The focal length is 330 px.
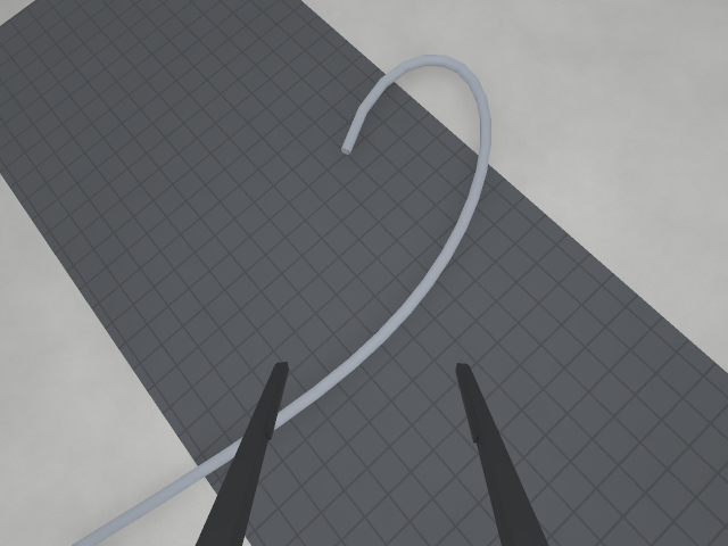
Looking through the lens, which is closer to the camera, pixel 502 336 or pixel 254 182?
pixel 502 336

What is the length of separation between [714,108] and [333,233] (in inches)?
8.75

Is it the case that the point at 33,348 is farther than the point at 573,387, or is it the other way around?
the point at 33,348

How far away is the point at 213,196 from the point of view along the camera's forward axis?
197 millimetres

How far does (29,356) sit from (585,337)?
0.979 ft

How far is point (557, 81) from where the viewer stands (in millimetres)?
195

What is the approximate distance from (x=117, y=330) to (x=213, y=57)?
18.1cm

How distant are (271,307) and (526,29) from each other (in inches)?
8.93

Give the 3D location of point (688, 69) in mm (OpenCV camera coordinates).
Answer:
(186, -116, 190)

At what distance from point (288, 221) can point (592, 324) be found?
0.552 feet

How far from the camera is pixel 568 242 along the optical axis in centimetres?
17.5

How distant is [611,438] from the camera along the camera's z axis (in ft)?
0.508

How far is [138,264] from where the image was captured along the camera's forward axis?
19.2 cm

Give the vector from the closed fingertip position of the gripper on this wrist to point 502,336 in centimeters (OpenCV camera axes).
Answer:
(6.7, -0.6, 3.2)

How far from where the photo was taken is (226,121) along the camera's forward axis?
20.7 centimetres

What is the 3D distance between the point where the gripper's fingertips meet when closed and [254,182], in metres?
0.129

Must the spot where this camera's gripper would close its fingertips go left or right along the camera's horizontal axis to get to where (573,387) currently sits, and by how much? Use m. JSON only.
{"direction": "right", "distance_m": 0.098}

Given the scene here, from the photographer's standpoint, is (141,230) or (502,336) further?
(141,230)

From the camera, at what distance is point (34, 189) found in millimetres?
208

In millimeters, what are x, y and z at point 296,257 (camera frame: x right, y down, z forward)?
(-38, -9, 185)

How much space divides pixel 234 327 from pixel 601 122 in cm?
23.4

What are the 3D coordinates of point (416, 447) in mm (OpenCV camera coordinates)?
(26, 84, 161)

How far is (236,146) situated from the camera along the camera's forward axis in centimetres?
20.3

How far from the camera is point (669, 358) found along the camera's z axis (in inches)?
6.29
